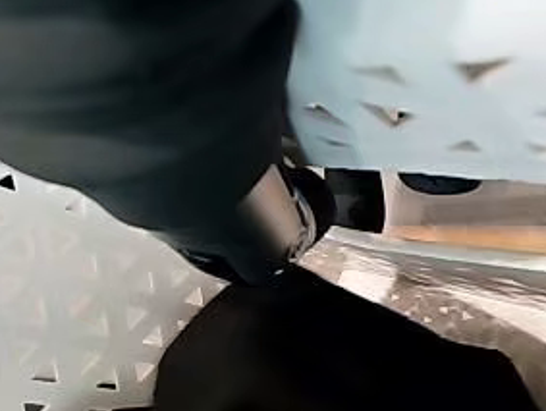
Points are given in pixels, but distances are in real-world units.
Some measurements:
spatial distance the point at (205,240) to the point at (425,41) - 36 millimetres.
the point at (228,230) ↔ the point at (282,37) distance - 25 millimetres.
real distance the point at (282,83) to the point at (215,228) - 19 millimetres.
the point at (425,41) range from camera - 63 millimetres.
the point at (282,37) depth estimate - 65 millimetres.
